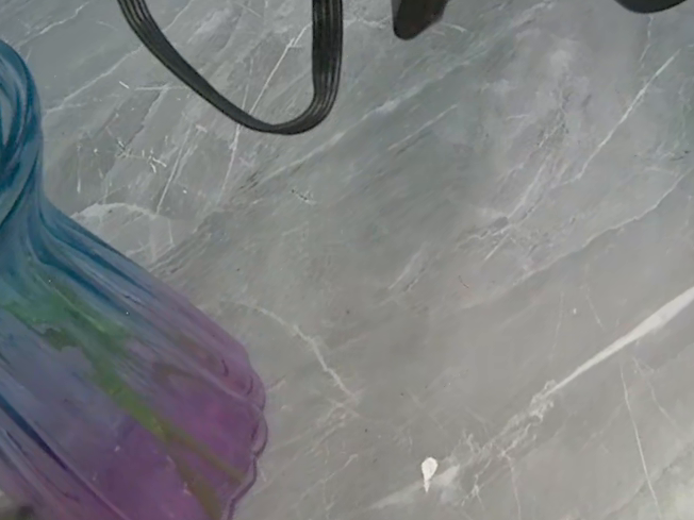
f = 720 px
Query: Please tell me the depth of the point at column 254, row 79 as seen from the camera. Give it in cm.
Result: 50.2 centimetres from the camera.
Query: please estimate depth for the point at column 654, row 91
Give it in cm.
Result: 42.4 centimetres.
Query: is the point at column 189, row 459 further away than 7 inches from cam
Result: Yep.
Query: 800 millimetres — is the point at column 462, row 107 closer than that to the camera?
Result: Yep.
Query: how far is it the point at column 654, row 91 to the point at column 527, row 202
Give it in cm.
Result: Looks like 11.1 centimetres.
